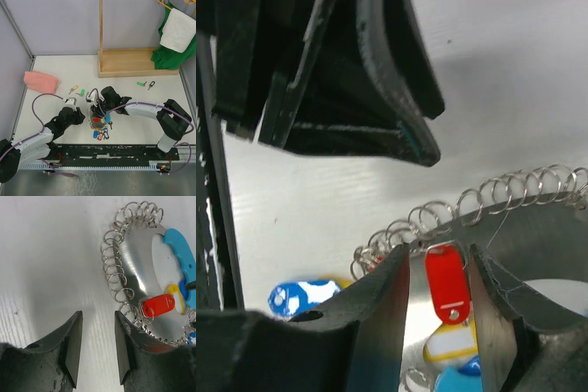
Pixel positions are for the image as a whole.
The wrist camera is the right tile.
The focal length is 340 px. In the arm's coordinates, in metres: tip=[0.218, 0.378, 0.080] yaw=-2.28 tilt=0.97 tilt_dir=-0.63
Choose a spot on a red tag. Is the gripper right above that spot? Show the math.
Red tag: at (448, 286)
Going straight down, the gripper lands at: (452, 246)
Gap right in the image ~ -0.002 m
Gap up in the image ~ -0.024 m
Image right, in the arm's axes = (cos(yaw), sin(yaw)) = (cos(-2.28), sin(-2.28)) = (-0.651, -0.759)
Image up, in the arm's axes = (-sin(yaw), cos(yaw)) = (0.759, -0.651)
Move = gap right * image right + gap up * image up = -0.002 * (-0.651, -0.759) + (-0.024) * (0.759, -0.651) = (-0.017, 0.017) m
New position = tip + move = (0.218, 0.378) + (-0.017, 0.017) = (0.201, 0.395) m
Length of the move = sqrt((-0.017)**2 + 0.017**2) = 0.024 m
Lined up (within 0.02 m)? 0.024 >= 0.02, so no
